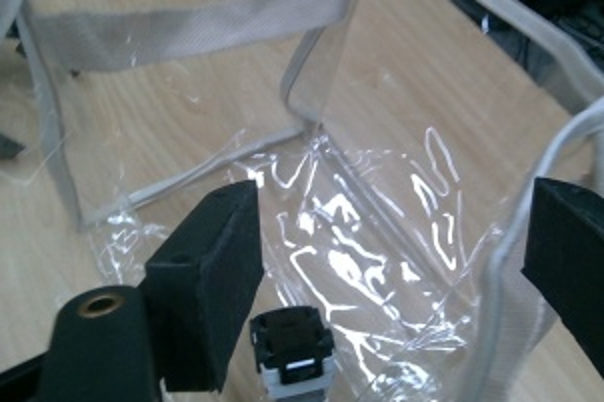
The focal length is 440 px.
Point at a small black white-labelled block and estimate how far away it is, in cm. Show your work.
Pixel: (291, 337)
Edges: (256, 367), (333, 353)
Span in pixels = sqrt((333 - 256)^2 + (367 - 353)^2) = 78 px
True span ≈ 3.9 cm
Distance from the camera = focal length * true span / span in pixels = 440 * 3.9 / 78 = 22.0 cm
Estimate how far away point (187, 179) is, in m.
0.318
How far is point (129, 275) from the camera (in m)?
0.278
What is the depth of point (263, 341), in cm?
22.1
